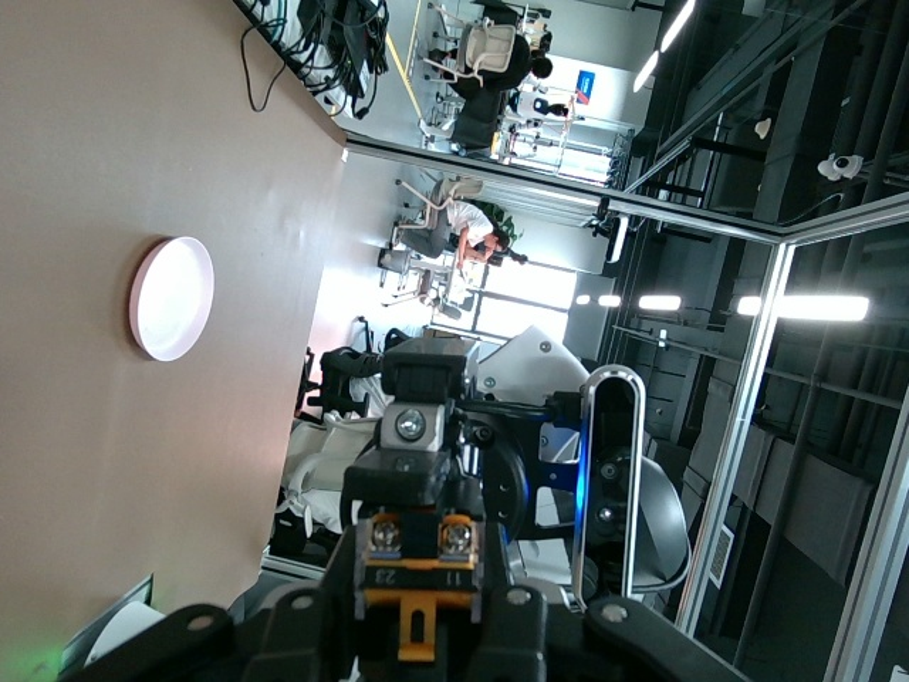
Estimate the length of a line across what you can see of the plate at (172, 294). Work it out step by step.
True size ≈ 18.7 cm
Opposite edges: (171, 239), (171, 360)
Apparent size = 360 - 239 = 121 px
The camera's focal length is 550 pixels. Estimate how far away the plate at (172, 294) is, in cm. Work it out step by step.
Depth = focal length × true size / apparent size = 550 × 18.7 / 121 = 85.0 cm
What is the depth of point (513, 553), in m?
0.239
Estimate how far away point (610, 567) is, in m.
0.244
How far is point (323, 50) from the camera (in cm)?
110.8
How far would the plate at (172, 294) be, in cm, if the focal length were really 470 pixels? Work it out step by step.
Depth = focal length × true size / apparent size = 470 × 18.7 / 121 = 72.6 cm
